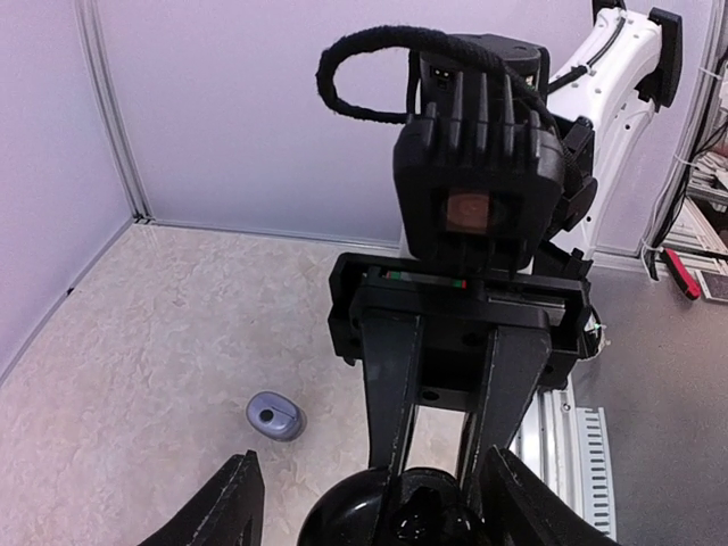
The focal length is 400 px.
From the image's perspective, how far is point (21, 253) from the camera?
0.489 metres

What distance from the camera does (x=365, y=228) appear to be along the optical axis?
0.723 metres

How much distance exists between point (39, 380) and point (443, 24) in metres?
0.767

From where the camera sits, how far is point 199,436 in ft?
1.324

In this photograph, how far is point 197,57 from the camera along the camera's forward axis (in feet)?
1.822

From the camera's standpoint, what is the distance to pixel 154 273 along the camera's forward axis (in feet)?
2.010

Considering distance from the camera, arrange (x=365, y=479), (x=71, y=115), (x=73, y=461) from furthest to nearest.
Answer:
(x=71, y=115), (x=73, y=461), (x=365, y=479)

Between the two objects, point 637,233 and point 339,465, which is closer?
point 339,465

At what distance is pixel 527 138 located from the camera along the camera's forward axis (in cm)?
7.0

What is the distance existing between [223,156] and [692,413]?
0.847 metres

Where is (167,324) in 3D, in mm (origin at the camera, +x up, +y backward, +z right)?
(-73, -528, -284)

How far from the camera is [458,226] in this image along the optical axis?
9.3 cm

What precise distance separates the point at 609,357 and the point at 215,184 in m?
0.724

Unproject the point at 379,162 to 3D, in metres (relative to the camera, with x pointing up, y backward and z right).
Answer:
(0.180, -0.632, 0.023)

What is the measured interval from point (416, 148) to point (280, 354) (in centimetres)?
45.2

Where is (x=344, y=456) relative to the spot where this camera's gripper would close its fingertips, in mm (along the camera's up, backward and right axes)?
(-141, -297, -23)

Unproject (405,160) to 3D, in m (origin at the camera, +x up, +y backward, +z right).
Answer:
(0.022, -0.077, 0.008)

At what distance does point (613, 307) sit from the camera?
1.758 ft

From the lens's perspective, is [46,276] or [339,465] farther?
[46,276]

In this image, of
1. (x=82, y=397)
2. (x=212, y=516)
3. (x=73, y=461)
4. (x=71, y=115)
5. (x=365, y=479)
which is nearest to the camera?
(x=212, y=516)

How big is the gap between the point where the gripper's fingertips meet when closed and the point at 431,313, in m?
0.056

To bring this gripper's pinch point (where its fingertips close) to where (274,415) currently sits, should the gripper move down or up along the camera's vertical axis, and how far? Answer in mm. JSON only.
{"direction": "down", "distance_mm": 101}

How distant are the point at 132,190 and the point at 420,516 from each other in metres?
0.869

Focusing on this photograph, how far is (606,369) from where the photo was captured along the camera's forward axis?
45.5cm

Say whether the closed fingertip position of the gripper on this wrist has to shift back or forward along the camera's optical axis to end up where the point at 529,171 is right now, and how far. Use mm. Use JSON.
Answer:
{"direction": "back", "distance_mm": 24}

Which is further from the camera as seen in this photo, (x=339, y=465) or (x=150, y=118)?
(x=150, y=118)

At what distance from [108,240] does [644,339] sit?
0.964m
